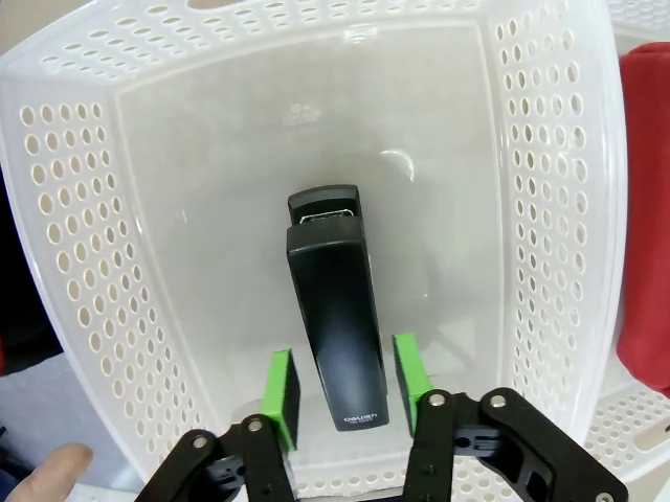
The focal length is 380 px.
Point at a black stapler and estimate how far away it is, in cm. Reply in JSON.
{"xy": [340, 307], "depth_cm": 13.8}
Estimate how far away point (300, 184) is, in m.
0.172
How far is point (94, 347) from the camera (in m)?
0.133
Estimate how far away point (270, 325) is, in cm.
19.6
